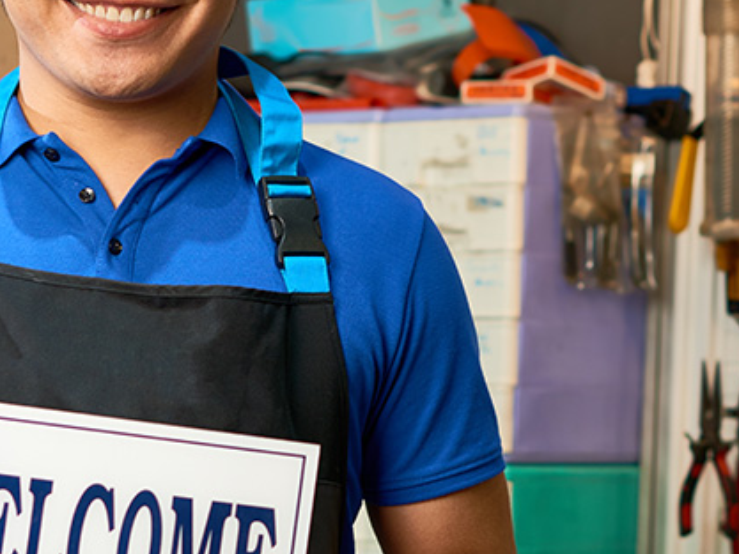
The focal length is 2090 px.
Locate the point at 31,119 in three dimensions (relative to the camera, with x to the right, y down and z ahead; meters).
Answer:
(-0.28, -0.13, 1.75)

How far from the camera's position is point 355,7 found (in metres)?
4.27

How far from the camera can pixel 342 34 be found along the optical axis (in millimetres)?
4275

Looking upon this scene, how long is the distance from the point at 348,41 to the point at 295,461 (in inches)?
112

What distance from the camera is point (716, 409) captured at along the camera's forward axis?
4.11m

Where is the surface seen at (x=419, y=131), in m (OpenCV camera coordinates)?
(0.10, -0.28, 3.99)

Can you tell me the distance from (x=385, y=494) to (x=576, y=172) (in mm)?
2283

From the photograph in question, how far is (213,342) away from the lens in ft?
5.34

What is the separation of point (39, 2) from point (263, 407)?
1.20ft

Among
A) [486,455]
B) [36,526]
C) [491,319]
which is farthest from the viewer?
[491,319]

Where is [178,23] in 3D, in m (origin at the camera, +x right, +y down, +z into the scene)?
(-0.15, -0.20, 1.65)

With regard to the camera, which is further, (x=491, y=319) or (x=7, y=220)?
(x=491, y=319)

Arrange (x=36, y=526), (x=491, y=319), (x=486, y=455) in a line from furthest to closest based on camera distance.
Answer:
1. (x=491, y=319)
2. (x=486, y=455)
3. (x=36, y=526)

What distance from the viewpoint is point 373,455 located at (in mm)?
1742

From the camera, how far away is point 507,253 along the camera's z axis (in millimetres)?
3899

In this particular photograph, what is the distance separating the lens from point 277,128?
68.5 inches

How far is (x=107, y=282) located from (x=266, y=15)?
2.80 metres

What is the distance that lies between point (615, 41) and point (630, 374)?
69 centimetres

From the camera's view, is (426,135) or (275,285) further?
(426,135)

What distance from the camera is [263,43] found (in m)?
4.41

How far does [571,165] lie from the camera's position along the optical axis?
396cm

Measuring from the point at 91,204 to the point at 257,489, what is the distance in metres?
0.34

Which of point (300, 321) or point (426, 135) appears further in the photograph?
point (426, 135)
